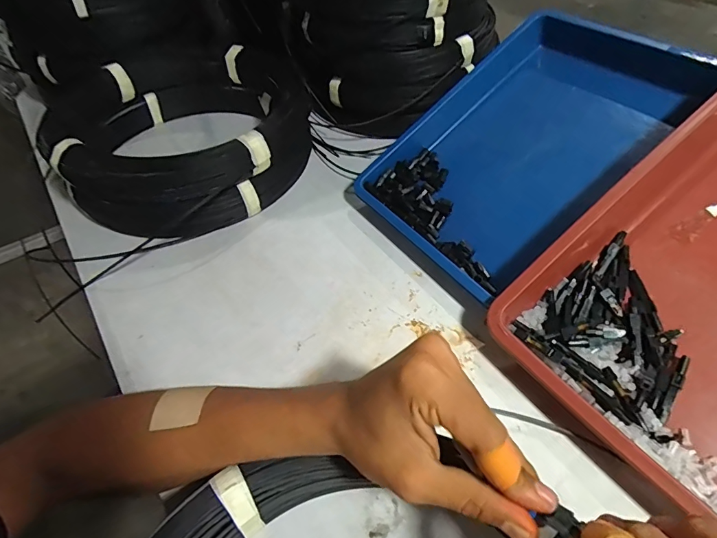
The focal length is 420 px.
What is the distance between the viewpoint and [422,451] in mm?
212

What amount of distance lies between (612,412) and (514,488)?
0.177 metres

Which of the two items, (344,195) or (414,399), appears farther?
(344,195)

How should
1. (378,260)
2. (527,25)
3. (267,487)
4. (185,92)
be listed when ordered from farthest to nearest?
(185,92)
(527,25)
(378,260)
(267,487)

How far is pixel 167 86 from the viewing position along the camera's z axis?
63.2cm

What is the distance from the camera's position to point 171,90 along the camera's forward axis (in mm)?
638

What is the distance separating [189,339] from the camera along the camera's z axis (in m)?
0.398

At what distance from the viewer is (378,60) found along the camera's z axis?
1.795 feet

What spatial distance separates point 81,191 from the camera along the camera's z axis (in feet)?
1.540

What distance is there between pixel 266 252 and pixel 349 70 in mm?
286

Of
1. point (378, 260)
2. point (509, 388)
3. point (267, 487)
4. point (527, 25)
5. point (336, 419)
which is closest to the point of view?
point (336, 419)

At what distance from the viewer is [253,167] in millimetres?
465

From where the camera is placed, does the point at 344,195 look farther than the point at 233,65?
No

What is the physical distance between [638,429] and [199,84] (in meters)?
0.691

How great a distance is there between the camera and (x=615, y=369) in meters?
0.345

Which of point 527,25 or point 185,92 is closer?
point 527,25

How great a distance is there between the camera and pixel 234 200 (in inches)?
18.91

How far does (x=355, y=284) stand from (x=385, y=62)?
12.12 inches

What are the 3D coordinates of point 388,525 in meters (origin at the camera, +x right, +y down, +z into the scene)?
(0.021, 0.178, 0.294)

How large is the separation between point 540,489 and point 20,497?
296 mm

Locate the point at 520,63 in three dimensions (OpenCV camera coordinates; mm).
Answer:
(201, -254, 524)

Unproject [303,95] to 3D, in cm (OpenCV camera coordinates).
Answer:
(-6.5, -20.5, 50.1)

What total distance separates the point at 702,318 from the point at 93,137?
0.721 m
